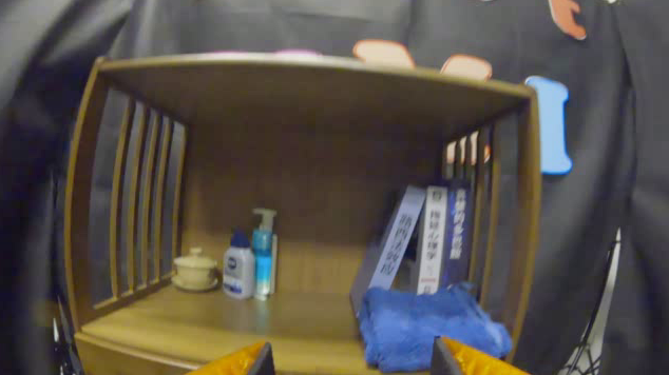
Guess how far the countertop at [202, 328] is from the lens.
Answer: approximately 16.3 in
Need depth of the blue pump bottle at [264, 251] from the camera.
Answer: approximately 23.4 in
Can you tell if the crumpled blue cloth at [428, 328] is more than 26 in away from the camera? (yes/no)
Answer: no
